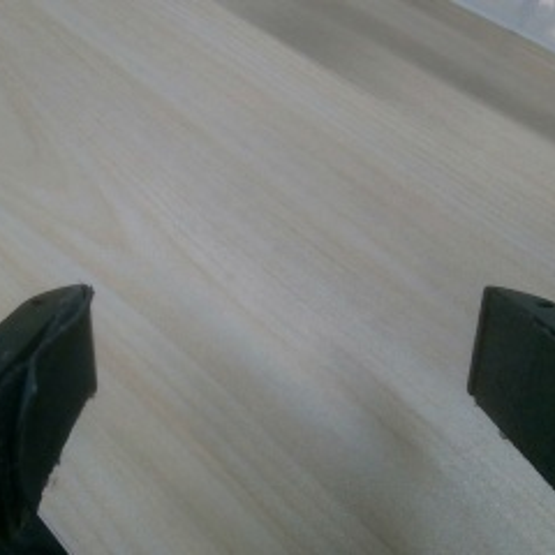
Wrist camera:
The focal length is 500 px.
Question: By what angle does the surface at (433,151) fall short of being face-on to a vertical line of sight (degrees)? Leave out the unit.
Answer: 0

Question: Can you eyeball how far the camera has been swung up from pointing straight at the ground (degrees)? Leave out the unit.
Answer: 25

